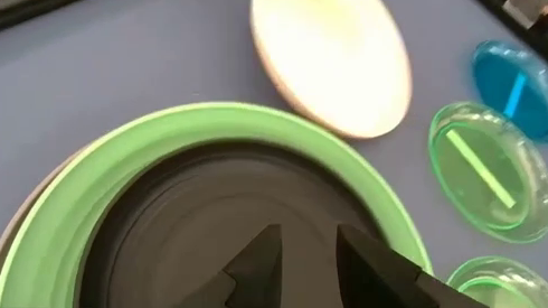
[request] How far is the point at (x=422, y=129) from where the picture was taken (millimeters)?
[reply] 371
[request] whats closer to the camera the point at (x=501, y=72) or the point at (x=370, y=138)
[reply] point at (x=370, y=138)
[request] Tell me how far into the scene the point at (x=234, y=77) sits, measured from the camera. Answer in millimeters.
[reply] 324
[request] Work out how far the point at (x=124, y=139) is from the point at (x=501, y=72). Answer in millimeters.
[reply] 466
[request] How far do you reckon the point at (x=422, y=129) is from the point at (x=145, y=48) (millimeters)?
[reply] 274
[request] Judging from the image, how far is the point at (x=290, y=164) from the point at (x=234, y=77) (millimeters)?
[reply] 103
[request] Find the depth of the point at (x=145, y=48). Answer in millimeters.
[reply] 309
